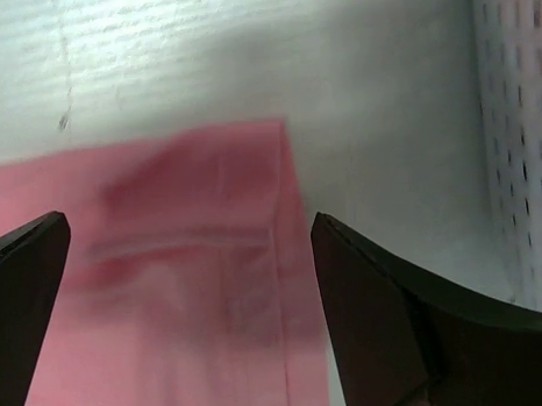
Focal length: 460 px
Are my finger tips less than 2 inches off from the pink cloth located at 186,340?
Nope.
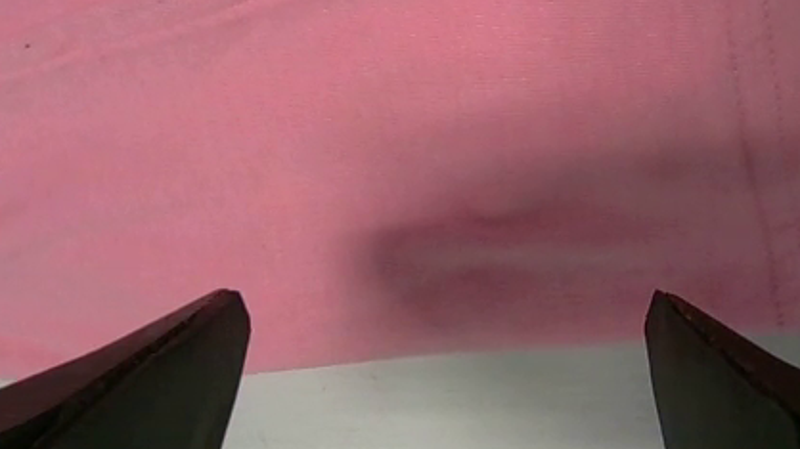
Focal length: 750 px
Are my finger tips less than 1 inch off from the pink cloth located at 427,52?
Nope.
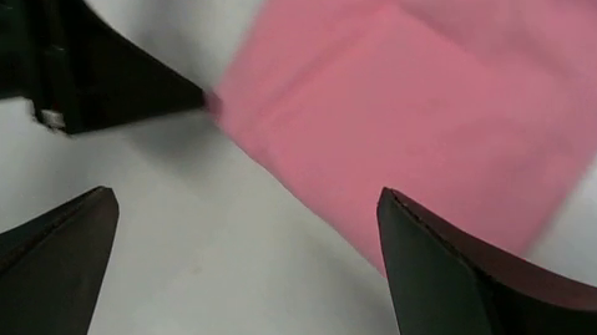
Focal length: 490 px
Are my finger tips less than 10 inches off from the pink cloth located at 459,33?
Yep.
